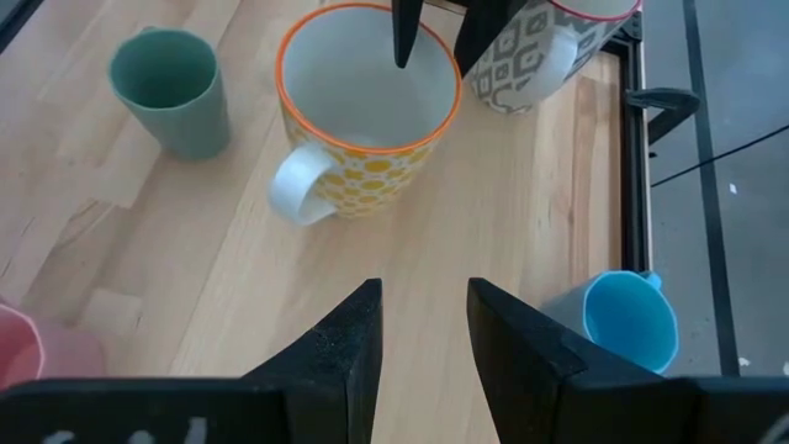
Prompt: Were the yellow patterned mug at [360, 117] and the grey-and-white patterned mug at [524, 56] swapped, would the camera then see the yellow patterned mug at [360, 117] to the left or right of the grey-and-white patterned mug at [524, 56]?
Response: right

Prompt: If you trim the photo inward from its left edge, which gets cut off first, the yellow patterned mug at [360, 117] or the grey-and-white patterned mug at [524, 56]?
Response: the yellow patterned mug

